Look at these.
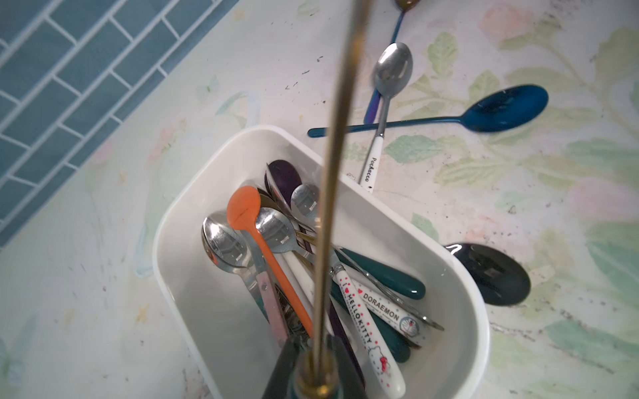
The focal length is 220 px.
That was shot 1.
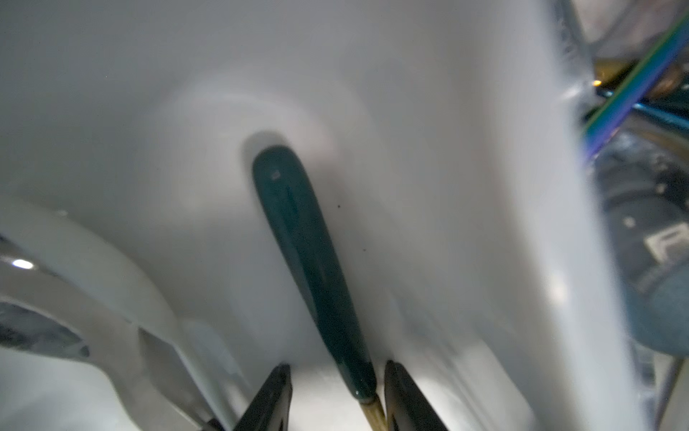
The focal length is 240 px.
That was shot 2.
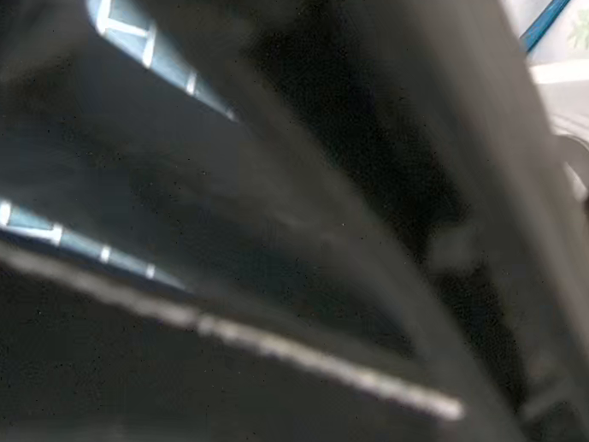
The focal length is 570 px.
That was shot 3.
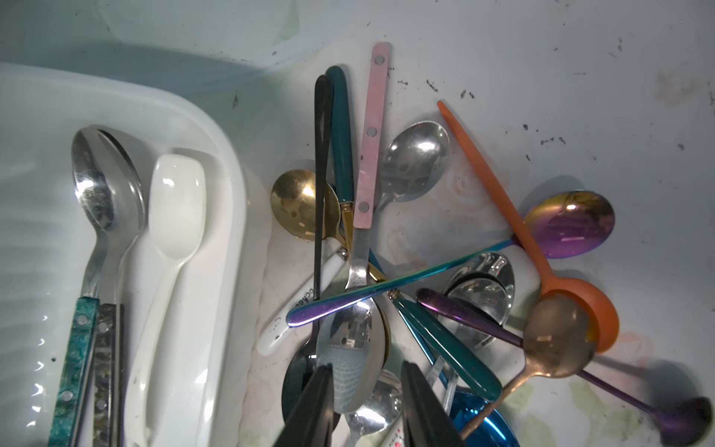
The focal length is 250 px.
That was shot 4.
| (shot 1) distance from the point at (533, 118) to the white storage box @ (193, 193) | 30 centimeters |
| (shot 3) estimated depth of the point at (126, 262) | 5 centimeters |
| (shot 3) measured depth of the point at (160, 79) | 5 centimeters |
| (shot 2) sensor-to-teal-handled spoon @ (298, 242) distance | 7 centimeters |
